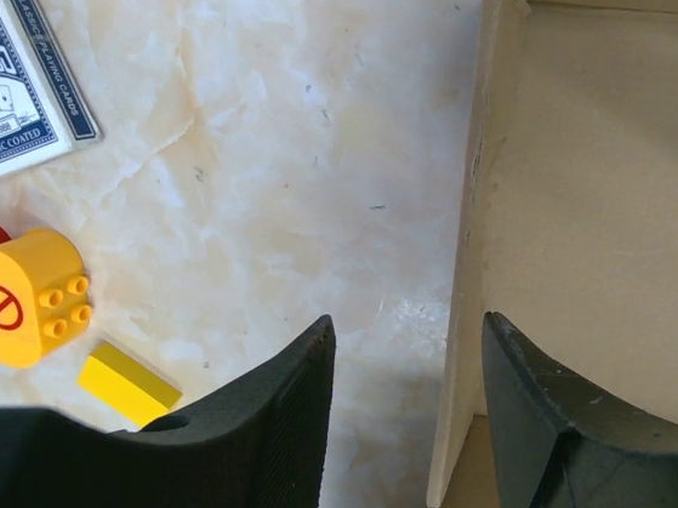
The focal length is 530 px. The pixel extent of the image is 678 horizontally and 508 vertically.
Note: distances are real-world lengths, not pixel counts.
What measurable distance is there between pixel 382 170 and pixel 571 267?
0.088 meters

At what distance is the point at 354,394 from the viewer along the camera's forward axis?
0.262 m

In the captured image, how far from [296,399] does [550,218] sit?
146 mm

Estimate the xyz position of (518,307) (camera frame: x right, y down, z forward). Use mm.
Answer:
(78, 23, 219)

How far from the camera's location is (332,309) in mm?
249

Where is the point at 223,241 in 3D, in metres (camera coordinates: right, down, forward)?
(-0.053, -0.006, 0.255)

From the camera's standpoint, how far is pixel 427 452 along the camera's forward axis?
10.25 inches

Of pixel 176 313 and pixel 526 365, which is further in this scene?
pixel 176 313

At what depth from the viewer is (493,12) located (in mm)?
129

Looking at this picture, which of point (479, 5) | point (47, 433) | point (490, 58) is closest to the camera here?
point (47, 433)

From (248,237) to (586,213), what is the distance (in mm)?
149

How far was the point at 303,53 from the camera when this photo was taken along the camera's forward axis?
0.214 meters

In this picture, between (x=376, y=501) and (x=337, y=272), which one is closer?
(x=337, y=272)

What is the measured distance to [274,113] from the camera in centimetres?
22.6

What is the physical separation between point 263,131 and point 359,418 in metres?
0.147

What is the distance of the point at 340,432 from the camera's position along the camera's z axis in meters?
0.273

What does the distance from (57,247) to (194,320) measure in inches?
2.94

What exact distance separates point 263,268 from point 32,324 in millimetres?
113

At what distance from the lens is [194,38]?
0.226 m

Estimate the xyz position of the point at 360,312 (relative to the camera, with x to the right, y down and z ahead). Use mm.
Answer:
(11, 27, 245)

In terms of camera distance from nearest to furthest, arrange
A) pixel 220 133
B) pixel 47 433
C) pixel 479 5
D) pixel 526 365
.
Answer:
pixel 47 433 < pixel 526 365 < pixel 479 5 < pixel 220 133

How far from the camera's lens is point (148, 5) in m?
0.228
